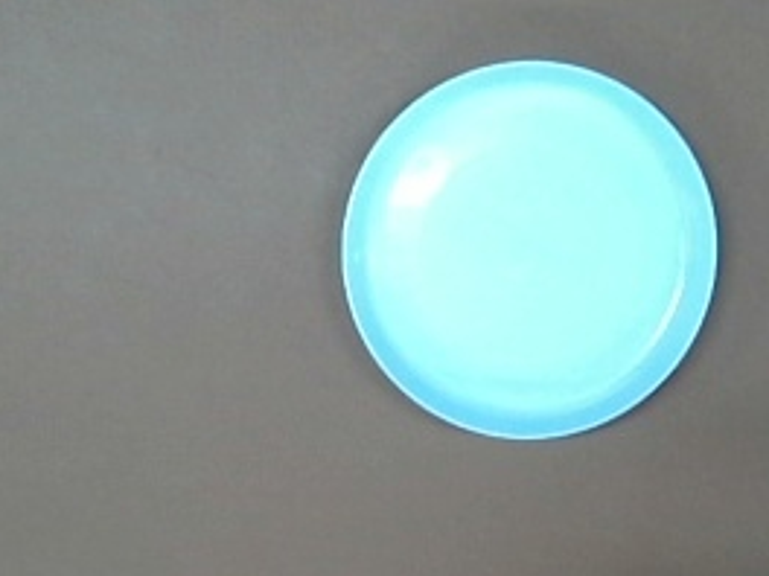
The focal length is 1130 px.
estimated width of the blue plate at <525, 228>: 185 mm.
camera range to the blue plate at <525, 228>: 569 mm.
